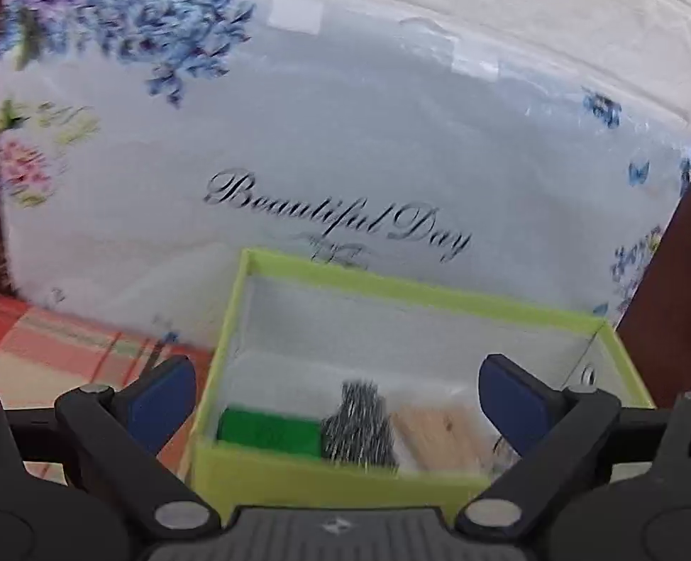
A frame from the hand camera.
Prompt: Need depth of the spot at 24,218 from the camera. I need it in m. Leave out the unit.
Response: 0.327

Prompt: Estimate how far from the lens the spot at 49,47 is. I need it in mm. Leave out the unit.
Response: 263

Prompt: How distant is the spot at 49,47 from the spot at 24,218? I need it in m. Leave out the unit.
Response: 0.128

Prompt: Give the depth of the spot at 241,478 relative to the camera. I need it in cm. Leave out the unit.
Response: 22.8

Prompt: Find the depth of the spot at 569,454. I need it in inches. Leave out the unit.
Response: 3.0

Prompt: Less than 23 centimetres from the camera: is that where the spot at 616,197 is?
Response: nope

